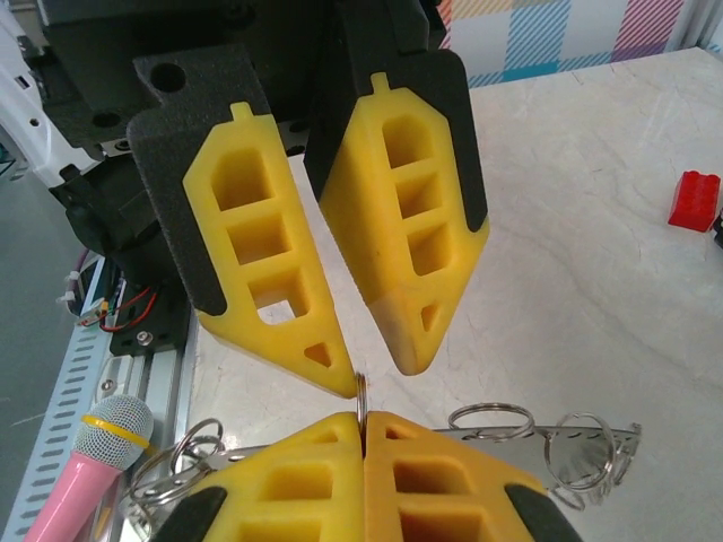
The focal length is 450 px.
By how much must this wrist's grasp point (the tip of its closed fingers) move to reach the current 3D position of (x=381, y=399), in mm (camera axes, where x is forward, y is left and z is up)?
(259, -18, -65)

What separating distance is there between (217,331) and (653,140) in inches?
23.35

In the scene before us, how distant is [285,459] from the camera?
7.2 cm

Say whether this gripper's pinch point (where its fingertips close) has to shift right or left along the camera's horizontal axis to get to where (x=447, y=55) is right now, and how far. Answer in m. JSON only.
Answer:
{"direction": "right", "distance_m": 0.018}

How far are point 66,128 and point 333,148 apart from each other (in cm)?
6.2

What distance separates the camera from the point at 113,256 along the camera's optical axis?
1.306 feet

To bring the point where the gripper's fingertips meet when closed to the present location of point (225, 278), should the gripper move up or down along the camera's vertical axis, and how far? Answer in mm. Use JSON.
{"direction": "up", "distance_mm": 34}

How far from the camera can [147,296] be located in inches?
17.04

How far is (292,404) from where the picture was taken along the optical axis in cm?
35.6

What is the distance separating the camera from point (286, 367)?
8.8 centimetres

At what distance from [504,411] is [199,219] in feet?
1.02

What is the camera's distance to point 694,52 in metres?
0.63

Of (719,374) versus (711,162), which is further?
(711,162)

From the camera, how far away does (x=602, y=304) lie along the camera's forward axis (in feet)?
1.25

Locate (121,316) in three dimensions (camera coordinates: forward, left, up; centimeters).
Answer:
(42.4, 22.5, -4.2)

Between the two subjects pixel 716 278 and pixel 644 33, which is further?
pixel 644 33

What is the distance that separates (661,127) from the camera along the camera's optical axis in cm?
52.9

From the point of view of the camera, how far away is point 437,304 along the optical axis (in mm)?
99

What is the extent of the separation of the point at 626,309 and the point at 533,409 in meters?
0.13

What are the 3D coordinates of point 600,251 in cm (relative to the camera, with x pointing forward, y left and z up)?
(41.9, -23.2, 2.0)

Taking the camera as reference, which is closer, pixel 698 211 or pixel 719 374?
pixel 719 374

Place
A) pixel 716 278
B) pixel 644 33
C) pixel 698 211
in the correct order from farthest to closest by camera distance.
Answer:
pixel 644 33
pixel 698 211
pixel 716 278

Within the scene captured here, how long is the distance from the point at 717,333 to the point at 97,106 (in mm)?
439

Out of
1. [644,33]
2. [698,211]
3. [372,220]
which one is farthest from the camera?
[644,33]

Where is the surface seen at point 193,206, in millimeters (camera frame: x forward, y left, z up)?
(79, 29, 12)

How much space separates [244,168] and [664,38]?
85.5cm

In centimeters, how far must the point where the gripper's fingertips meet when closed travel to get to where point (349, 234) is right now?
5.2
